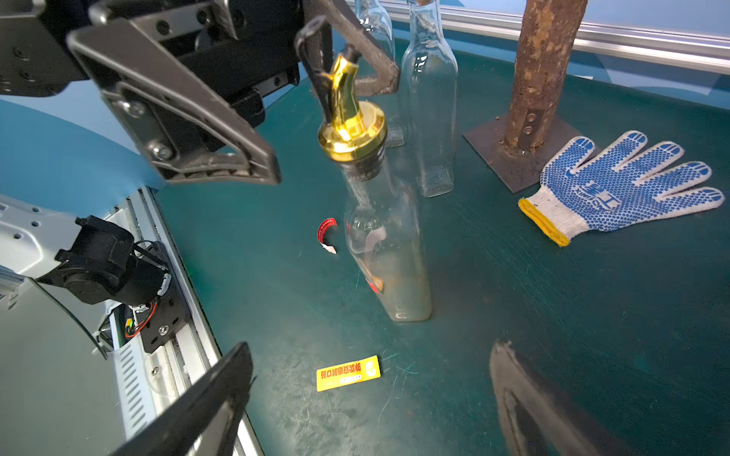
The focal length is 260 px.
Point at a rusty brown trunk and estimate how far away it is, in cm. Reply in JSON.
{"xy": [551, 19], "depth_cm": 26.3}
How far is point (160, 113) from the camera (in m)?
0.118
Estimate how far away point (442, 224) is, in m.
0.383
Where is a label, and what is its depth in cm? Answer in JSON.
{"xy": [338, 376], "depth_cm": 30.7}
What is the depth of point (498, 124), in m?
0.454
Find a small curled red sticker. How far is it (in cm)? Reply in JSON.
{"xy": [328, 224], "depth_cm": 42.7}
